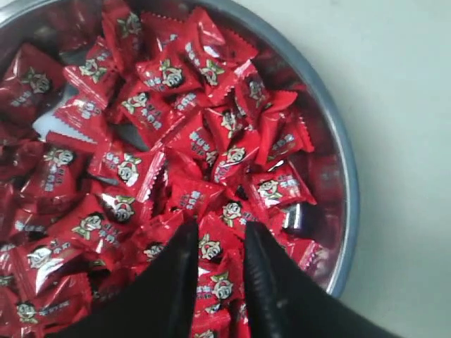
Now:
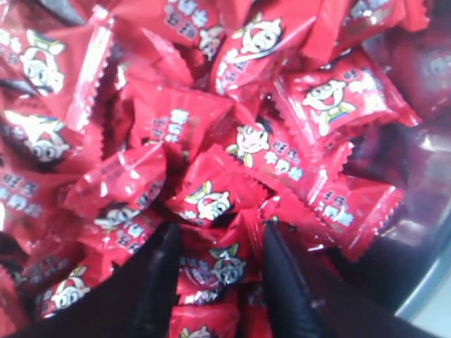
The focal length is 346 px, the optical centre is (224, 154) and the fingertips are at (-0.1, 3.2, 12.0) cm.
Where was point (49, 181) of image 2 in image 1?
[124, 229]
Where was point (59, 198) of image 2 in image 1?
[126, 240]
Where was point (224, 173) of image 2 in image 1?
[216, 229]
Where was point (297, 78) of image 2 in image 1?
[255, 177]
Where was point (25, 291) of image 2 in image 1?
[95, 307]
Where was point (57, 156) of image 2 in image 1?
[127, 218]
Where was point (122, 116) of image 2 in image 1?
[163, 195]
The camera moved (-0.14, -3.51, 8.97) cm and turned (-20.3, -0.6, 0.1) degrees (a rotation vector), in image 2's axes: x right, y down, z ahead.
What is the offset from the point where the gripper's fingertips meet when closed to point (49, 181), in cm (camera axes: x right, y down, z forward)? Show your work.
Same point in image 1: (124, 229)
Lens distortion: small
Without the rotation = (124, 229) rotated by (20.3, 0.6, -0.1) degrees = (129, 105)
Parallax in x = 129 - 49 = 80 px
Pixels from centre = 129 - 224 = -95 px
Depth = (focal length * move right - pixels from centre * move ahead) / parallax = (346 * (-0.14) - (-95) * 8.97) / 80 = (-48.44 - (-852.15)) / 80 = 803.71 / 80 = 10.0 cm
Right of the camera = (x - centre x) * depth / focal length = (49 - 224) * 10.0 / 346 = -5.1 cm
Down from the camera = (y - centre y) * depth / focal length = (181 - 154) * 10.0 / 346 = 0.8 cm
From the fingertips = (right, down, depth) - fingertips = (-5.1, 0.8, 10.0) - (-0.1, 3.2, 12.0) = (-5.0, -2.4, -2.0) cm
Would closing now pinch that exact spot? no
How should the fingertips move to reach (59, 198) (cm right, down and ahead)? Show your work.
Same point in image 1: (126, 240)
Lens distortion: small
Without the rotation = (126, 240) rotated by (20.3, 0.6, -0.1) degrees = (132, 116)
Parallax in y = 116 - 198 = -82 px
Pixels from centre = 116 - 154 = -38 px
Depth = (focal length * move down - pixels from centre * move ahead) / parallax = (346 * (-3.51) - (-38) * 8.97) / (-82) = (-1214.46 - (-340.86)) / (-82) = -873.6 / (-82) = 10.7 cm
Right of the camera = (x - centre x) * depth / focal length = (59 - 224) * 10.7 / 346 = -5.1 cm
Down from the camera = (y - centre y) * depth / focal length = (198 - 154) * 10.7 / 346 = 1.4 cm
From the fingertips = (right, down, depth) - fingertips = (-5.1, 1.4, 10.7) - (-0.1, 3.2, 12.0) = (-5.0, -1.8, -1.3) cm
Would closing now pinch that exact spot? no
